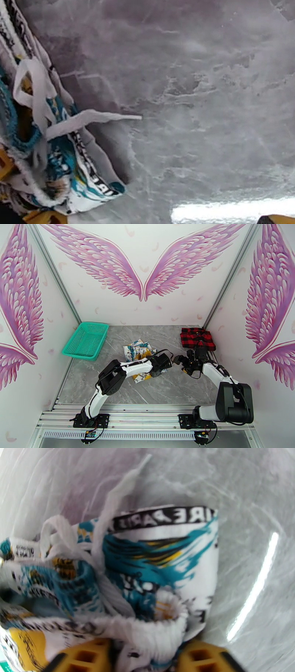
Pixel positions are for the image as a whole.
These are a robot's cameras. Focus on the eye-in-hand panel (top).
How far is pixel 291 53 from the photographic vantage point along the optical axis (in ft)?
0.381

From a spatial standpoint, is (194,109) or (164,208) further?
(164,208)

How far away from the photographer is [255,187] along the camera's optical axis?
0.460 feet

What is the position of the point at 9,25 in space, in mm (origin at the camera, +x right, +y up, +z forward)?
(-99, 61, 200)

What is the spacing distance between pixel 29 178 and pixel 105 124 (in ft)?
0.216

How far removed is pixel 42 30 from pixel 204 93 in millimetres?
127

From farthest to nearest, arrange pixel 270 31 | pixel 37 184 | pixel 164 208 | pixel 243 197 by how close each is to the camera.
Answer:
pixel 37 184 > pixel 164 208 > pixel 243 197 > pixel 270 31

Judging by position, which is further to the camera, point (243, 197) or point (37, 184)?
point (37, 184)

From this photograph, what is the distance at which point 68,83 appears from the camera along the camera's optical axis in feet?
0.663

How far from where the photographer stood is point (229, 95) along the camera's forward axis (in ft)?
0.452

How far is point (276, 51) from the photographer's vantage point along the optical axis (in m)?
0.120

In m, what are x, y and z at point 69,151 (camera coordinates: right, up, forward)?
(-0.048, -0.025, 0.186)

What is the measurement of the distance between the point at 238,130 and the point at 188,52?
44mm

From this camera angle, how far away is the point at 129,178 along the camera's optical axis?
189 mm

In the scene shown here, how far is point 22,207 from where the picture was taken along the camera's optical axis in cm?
21.5

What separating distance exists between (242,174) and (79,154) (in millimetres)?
96

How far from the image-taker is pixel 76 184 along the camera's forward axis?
190 millimetres
